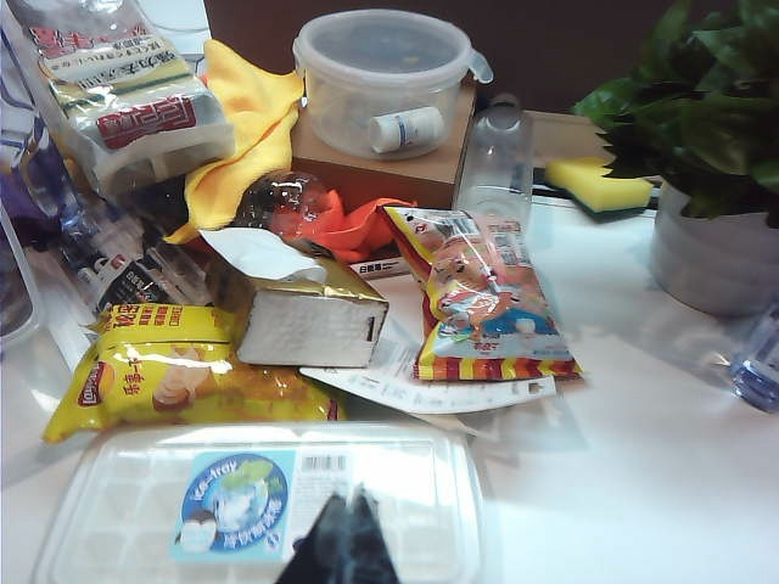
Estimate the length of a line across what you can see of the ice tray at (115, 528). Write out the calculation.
True size ≈ 25.5 cm
Edges: (62, 503), (480, 503)
Size in the image = 480 − 62 = 418 px
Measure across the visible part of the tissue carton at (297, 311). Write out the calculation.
True size ≈ 10.7 cm
Edges: (231, 311), (386, 313)
Size in the image = √((386 − 231)² + (313 − 311)²) = 155 px
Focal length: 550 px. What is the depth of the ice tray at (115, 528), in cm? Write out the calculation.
Depth = focal length × true size ÷ size in the image = 550 × 25.5 ÷ 418 = 33.6 cm
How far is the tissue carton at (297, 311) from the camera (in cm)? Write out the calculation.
Depth = focal length × true size ÷ size in the image = 550 × 10.7 ÷ 155 = 38.0 cm
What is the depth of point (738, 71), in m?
0.348
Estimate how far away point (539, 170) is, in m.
0.678
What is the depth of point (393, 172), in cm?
50.3
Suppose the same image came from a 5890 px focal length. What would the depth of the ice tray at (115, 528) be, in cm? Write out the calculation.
Depth = focal length × true size ÷ size in the image = 5890 × 25.5 ÷ 418 = 359.3 cm
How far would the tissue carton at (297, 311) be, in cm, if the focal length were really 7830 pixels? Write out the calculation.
Depth = focal length × true size ÷ size in the image = 7830 × 10.7 ÷ 155 = 540.5 cm
